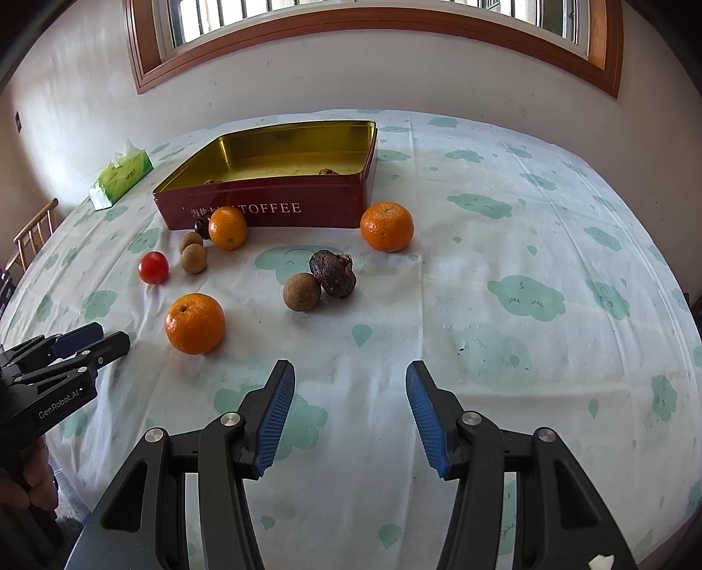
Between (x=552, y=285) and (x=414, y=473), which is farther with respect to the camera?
(x=552, y=285)

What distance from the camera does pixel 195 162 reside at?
28.6 centimetres

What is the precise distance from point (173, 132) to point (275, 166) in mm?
771

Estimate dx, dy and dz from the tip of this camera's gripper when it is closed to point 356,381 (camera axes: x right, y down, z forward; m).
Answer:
(0.003, 0.011, 0.018)

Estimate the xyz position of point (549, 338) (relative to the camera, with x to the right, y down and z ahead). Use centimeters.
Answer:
(14.3, 2.9, 15.3)

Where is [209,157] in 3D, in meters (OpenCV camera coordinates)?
(-0.201, -0.202, 0.312)

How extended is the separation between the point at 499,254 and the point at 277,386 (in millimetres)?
204

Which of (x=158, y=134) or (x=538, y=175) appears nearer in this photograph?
(x=538, y=175)

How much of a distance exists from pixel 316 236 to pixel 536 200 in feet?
0.91

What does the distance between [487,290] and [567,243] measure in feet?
0.47

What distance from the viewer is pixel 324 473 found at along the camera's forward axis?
116 millimetres

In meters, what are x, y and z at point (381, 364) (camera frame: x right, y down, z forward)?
(0.019, 0.039, 0.153)

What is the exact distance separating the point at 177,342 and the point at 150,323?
0.221 feet

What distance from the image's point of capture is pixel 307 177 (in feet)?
0.65

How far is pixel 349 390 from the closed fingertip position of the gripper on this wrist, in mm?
21

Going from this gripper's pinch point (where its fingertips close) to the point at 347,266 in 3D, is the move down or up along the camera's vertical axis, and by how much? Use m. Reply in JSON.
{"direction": "up", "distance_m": 0.056}

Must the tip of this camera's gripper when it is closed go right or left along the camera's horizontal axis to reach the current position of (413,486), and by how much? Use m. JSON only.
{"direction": "right", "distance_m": 0.031}

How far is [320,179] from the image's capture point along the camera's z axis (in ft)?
0.65

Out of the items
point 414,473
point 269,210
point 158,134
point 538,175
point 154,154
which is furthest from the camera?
point 158,134

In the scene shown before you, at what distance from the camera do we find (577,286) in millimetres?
179

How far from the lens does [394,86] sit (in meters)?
0.52

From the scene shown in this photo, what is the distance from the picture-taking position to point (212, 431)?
67mm

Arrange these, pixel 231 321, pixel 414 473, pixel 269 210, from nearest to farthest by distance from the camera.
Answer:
1. pixel 414 473
2. pixel 231 321
3. pixel 269 210

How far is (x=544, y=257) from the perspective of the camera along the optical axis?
201mm

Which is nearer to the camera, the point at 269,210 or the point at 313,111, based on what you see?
the point at 269,210

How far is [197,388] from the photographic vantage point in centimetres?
14.6

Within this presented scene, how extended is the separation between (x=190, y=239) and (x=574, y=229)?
41.1 cm
